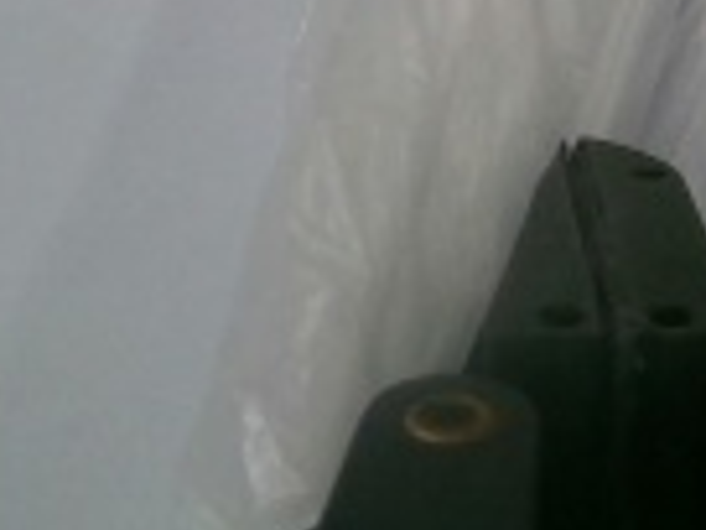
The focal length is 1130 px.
How much distance separates the camera from the spot at pixel (x=127, y=522)?
1: 7.8 inches
2: 4.6 inches
3: 13.1 inches
2: 4.6 inches
Estimate how far from the lens the spot at pixel (x=386, y=496) is.
1: 1.2 inches
2: 2.6 inches
3: 0.6 inches
2: 2.6 inches
What's the depth to the spot at pixel (x=163, y=75)?
1: 10.2 inches
2: 4.8 inches
2: 4.8 inches
how far apart the spot at pixel (x=127, y=522) and the spot at pixel (x=386, y=496)
1: 1.1 inches
2: 2.3 inches
2: 2.3 inches
